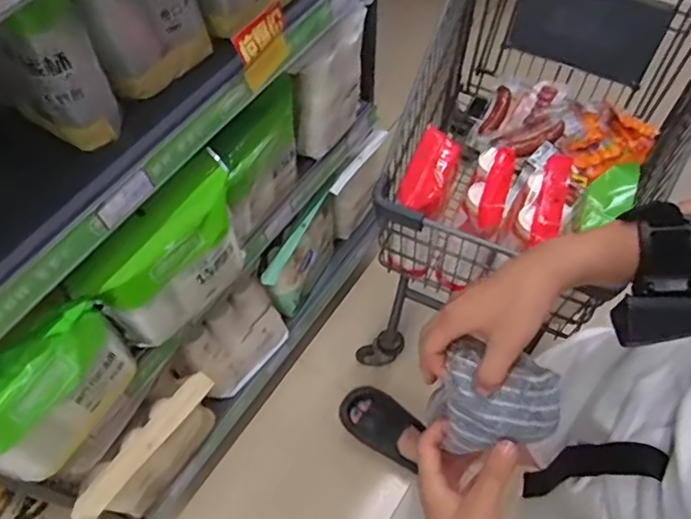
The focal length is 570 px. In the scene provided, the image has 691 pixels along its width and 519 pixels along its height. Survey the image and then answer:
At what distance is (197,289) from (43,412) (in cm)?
26.8

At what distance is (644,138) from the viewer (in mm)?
1067

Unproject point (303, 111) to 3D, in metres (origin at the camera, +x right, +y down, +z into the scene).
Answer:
(-0.070, -0.249, 0.961)

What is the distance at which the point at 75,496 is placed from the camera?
36.62 inches

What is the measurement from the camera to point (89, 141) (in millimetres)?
676

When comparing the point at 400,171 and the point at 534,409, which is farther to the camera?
the point at 400,171

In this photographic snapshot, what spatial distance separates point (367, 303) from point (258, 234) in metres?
0.849

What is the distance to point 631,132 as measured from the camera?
1.077m

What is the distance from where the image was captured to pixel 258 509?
1251 mm

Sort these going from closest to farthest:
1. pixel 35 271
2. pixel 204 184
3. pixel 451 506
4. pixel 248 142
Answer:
pixel 451 506, pixel 35 271, pixel 204 184, pixel 248 142

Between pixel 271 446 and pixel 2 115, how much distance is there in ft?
2.942

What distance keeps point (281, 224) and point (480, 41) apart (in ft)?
1.869

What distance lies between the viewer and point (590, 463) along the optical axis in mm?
442

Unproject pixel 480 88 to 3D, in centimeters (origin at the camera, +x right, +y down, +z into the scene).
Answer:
(29.4, -37.3, 124.3)

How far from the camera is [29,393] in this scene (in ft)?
2.214

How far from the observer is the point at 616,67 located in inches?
43.37

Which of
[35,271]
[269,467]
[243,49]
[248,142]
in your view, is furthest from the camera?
[269,467]

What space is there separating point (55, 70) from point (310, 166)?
1.818 ft

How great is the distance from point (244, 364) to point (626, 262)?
0.897 m

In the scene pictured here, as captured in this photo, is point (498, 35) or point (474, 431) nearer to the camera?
point (474, 431)

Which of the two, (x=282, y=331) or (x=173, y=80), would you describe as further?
(x=282, y=331)

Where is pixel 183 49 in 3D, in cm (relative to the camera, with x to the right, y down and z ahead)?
(-20.6, -26.8, 72.6)

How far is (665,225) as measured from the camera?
1.205 feet
